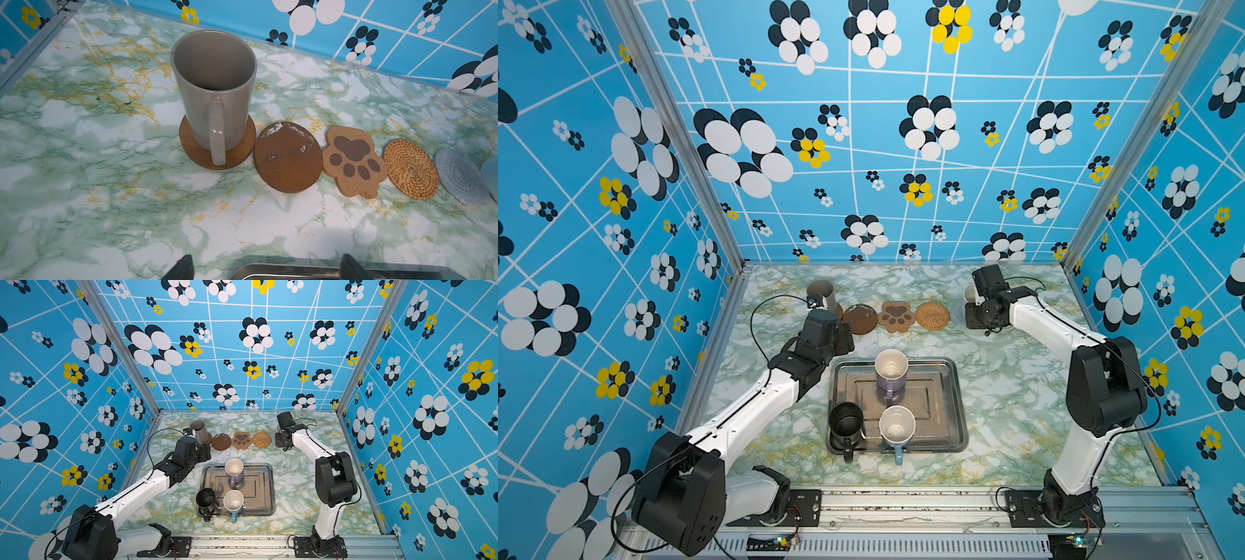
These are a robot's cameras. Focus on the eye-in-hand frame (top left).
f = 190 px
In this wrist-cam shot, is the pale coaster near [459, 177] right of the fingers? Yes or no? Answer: Yes
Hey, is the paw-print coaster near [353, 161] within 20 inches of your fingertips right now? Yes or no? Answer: Yes
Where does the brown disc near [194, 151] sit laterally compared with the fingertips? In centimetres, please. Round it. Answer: Approximately 10 centimetres left.
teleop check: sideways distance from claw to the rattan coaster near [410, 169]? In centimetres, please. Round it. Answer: It's 26 centimetres right.
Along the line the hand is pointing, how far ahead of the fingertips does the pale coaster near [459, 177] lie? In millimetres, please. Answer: Approximately 226 millimetres.
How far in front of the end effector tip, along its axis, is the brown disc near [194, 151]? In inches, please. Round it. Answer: 7 inches.
